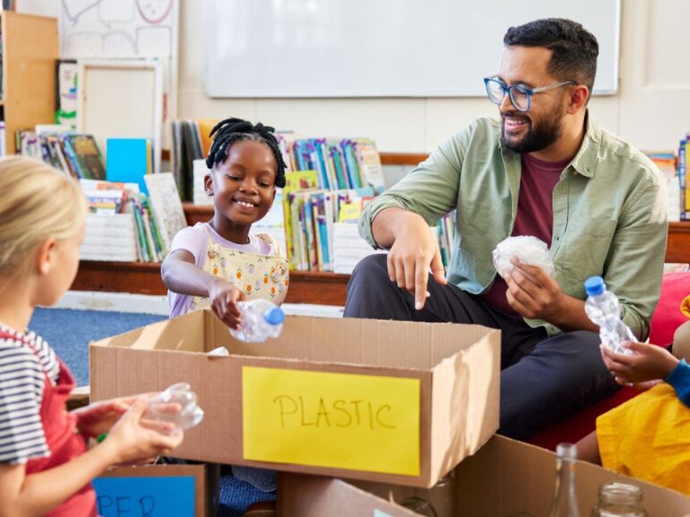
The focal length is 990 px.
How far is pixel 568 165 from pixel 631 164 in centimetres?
14

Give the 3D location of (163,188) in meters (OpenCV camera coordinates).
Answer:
(-0.78, -0.30, 4.28)

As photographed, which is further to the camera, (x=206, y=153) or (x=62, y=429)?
(x=206, y=153)

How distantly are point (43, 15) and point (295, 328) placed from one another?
3.45m

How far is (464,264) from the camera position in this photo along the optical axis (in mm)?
2270

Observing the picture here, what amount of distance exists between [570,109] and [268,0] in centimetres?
242

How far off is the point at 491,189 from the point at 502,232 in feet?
0.35

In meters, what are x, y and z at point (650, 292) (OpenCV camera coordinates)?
(0.64, 0.07, 2.08)

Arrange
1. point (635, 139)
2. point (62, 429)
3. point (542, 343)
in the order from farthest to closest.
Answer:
point (635, 139) → point (542, 343) → point (62, 429)

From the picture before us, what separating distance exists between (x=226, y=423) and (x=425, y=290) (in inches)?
18.9

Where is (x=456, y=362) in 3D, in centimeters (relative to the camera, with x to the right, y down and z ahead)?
(16, 15, 140)

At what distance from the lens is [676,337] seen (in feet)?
6.66

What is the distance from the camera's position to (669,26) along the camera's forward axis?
12.5ft

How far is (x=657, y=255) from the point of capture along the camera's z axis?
2105mm

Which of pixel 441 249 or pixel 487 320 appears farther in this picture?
pixel 441 249

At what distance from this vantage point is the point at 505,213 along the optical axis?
2.24m

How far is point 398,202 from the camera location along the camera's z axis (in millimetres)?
2214

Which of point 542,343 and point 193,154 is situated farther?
point 193,154

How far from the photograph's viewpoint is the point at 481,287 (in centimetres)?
221

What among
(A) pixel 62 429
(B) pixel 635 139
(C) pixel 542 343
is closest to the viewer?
(A) pixel 62 429

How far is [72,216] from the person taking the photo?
1.27m

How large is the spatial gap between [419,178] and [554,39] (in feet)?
1.43

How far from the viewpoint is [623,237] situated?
83.7 inches
